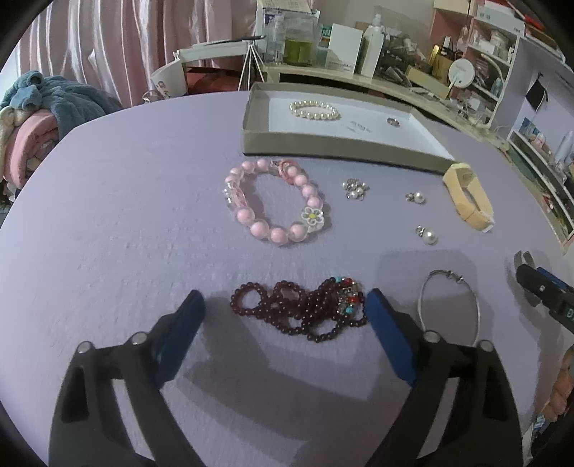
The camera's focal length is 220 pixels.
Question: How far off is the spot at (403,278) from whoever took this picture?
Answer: 0.136 m

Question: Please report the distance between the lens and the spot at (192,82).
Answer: 0.510 m

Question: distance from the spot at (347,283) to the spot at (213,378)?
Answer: 0.093 m

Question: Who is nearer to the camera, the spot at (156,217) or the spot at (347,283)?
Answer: the spot at (347,283)

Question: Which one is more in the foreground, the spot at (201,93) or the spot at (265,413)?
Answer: the spot at (265,413)

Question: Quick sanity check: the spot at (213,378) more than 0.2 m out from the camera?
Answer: no

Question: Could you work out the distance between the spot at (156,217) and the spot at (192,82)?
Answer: 0.608 m

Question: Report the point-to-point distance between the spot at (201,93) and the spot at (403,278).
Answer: 0.692 m

